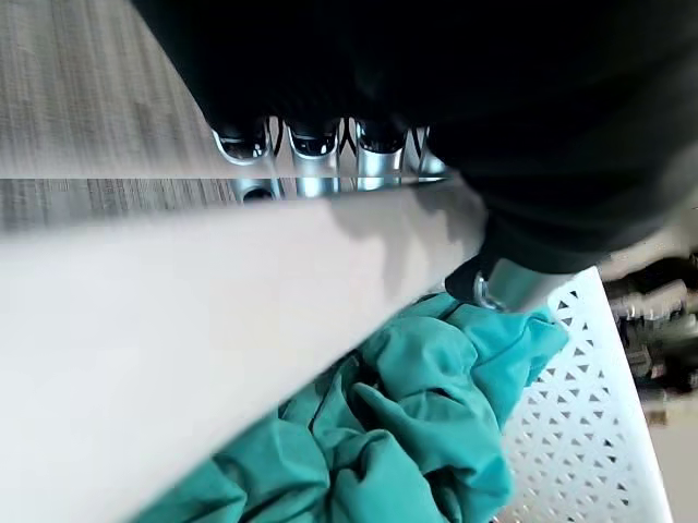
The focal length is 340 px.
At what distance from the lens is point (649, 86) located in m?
0.044

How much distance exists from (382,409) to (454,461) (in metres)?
0.037

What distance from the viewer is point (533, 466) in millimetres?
256

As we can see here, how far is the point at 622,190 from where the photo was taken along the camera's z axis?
0.060m

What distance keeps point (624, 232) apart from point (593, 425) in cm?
21.1

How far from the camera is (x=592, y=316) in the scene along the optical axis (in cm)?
20.5

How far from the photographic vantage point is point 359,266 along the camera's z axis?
0.072 m

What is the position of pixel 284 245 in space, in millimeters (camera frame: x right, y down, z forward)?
(-13, -6, 61)

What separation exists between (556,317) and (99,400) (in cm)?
23.6

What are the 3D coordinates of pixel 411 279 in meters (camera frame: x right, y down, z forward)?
(0.014, 0.000, 0.084)

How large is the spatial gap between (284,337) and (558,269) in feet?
0.237

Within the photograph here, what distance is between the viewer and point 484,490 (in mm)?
159

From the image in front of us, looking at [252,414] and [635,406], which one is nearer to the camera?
[252,414]

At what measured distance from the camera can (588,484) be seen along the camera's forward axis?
236 mm

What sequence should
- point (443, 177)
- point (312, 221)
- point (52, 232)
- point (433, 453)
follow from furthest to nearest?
point (433, 453) > point (443, 177) > point (312, 221) > point (52, 232)

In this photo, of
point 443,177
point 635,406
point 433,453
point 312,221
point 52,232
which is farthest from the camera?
point 635,406

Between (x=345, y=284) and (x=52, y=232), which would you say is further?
(x=345, y=284)

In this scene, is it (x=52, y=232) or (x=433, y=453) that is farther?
(x=433, y=453)

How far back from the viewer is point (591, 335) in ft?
0.684

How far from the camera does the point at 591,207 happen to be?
0.065 metres

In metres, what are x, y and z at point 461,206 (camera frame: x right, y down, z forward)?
(0.029, -0.021, 0.094)

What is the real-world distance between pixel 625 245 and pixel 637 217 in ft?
0.038
